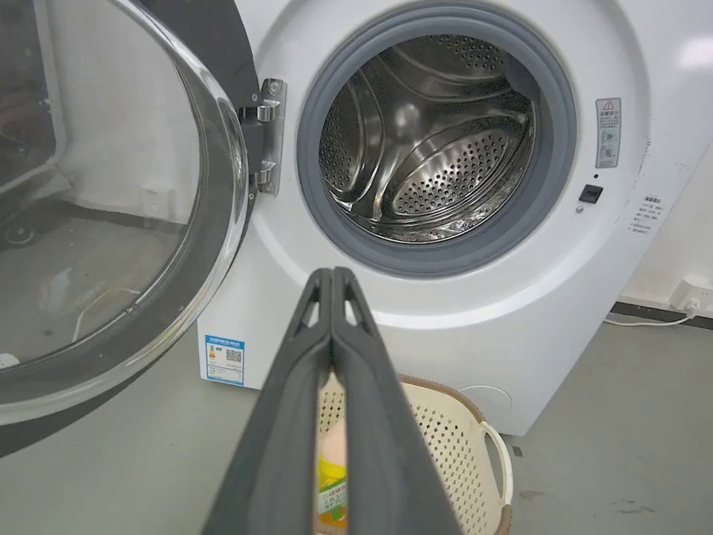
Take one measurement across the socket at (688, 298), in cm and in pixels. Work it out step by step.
Physical size ≈ 11.2 cm
Edges: (680, 310), (704, 279)
Size in pixels = √((704 - 680)² + (310 - 279)²) = 39 px
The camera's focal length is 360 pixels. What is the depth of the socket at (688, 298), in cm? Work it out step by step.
Depth = focal length × physical size / size in pixels = 360 × 11.2 / 39 = 103.4 cm
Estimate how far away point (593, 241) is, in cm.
46.6
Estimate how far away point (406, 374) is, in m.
0.59
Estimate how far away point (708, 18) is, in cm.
33.0
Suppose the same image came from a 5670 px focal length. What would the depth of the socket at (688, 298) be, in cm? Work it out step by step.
Depth = focal length × physical size / size in pixels = 5670 × 11.2 / 39 = 1628.3 cm
